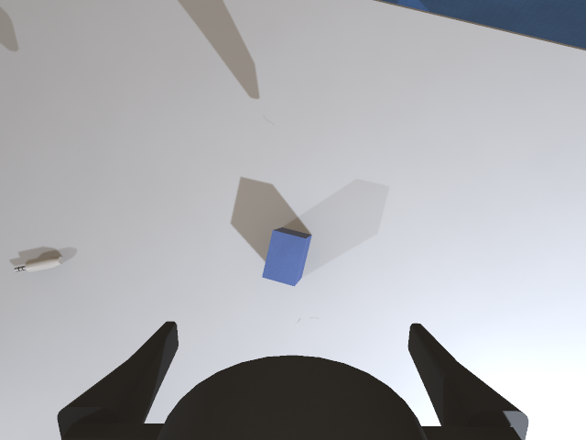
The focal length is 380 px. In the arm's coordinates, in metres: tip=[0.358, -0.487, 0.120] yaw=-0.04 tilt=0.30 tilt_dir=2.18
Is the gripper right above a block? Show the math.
Block: pixel (287, 256)
Spot straight below the gripper: (320, 284)
Offset right in the image ≈ -0.019 m
Offset up in the image ≈ 0.023 m
Image right, in the arm's axes = (cos(yaw), sin(yaw)) = (cos(-0.04), sin(-0.04)) = (0.999, -0.040)
Image up, in the arm's axes = (-sin(yaw), cos(yaw)) = (0.040, 0.999)
Move = offset right × image right + offset up × image up = -0.019 × (0.999, -0.040) + 0.023 × (0.040, 0.999) = (-0.018, 0.024) m
Goal = tip + move = (0.358, -0.487) + (-0.018, 0.024) = (0.340, -0.463) m
Distance to move = √((-0.018)² + 0.024²) = 0.030 m
Lined up (within 0.02 m)? 0.030 ≥ 0.02, so no
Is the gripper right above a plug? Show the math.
Plug: pixel (41, 264)
Spot straight below the gripper: (320, 284)
Offset right in the image ≈ -0.215 m
Offset up in the image ≈ 0.007 m
Image right, in the arm's axes = (cos(yaw), sin(yaw)) = (cos(-0.04), sin(-0.04)) = (0.999, -0.040)
Image up, in the arm's axes = (-sin(yaw), cos(yaw)) = (0.040, 0.999)
Move = offset right × image right + offset up × image up = -0.215 × (0.999, -0.040) + 0.007 × (0.040, 0.999) = (-0.215, 0.016) m
Goal = tip + move = (0.358, -0.487) + (-0.215, 0.016) = (0.143, -0.471) m
Distance to move = √((-0.215)² + 0.016²) = 0.216 m
Lined up (within 0.02 m)? 0.216 ≥ 0.02, so no
